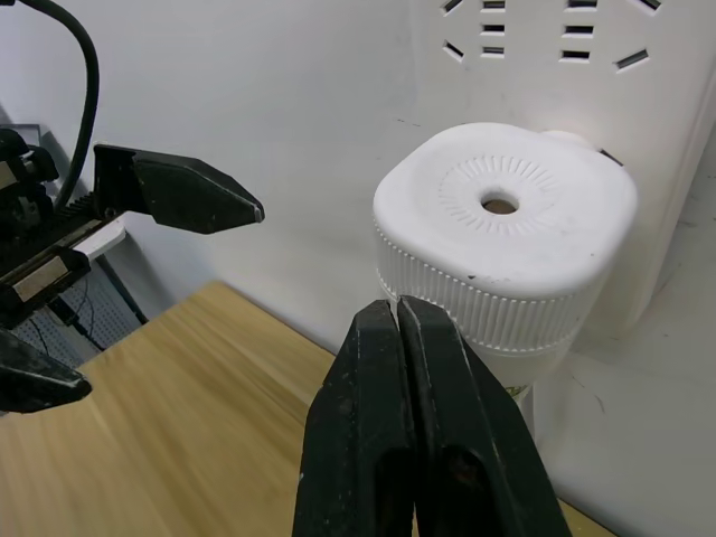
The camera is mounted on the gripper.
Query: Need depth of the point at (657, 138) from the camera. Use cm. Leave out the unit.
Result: 11.3
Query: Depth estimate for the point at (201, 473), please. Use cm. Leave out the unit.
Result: 35.8
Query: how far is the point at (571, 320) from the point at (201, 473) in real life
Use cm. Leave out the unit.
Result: 35.6
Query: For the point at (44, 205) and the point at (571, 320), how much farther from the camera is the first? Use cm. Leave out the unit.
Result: 7.4
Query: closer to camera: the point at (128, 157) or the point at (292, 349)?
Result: point at (128, 157)
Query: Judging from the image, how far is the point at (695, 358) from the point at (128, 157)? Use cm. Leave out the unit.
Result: 23.4
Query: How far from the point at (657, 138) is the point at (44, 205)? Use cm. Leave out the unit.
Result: 20.7
